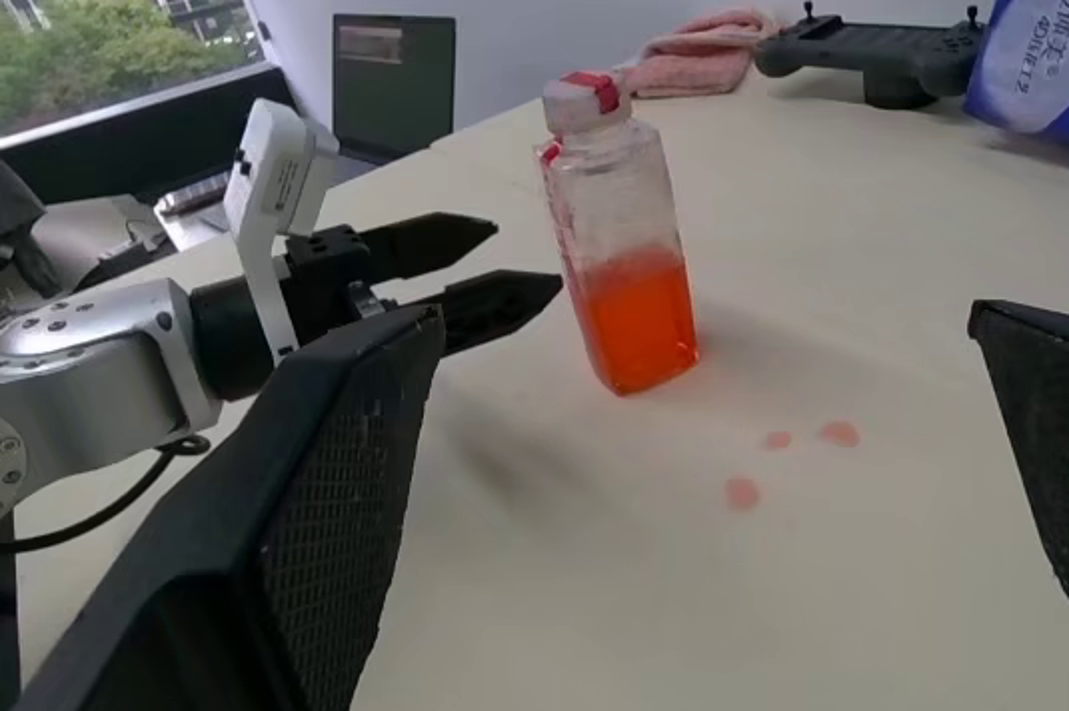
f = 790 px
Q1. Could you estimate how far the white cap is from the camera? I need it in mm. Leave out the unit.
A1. 334

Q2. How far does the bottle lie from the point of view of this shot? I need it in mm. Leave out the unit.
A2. 345

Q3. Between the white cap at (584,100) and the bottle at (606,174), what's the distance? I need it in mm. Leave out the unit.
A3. 34

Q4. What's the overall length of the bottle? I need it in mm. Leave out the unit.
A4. 160

